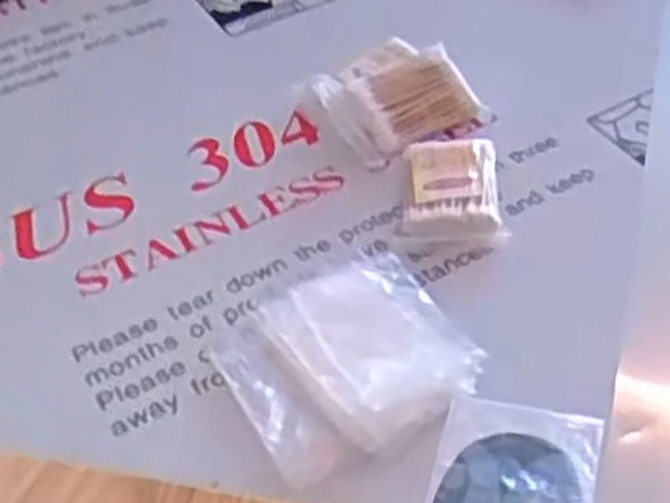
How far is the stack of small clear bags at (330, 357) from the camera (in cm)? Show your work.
Edges: (250, 425), (442, 310)
Physical size ≈ 11.4 cm
Size in the image = √((442 − 250)² + (425 − 310)²) = 224 px
Focal length ≈ 1060 px
Distance = focal length × physical size ÷ size in the image = 1060 × 11.4 ÷ 224 = 53.9 cm
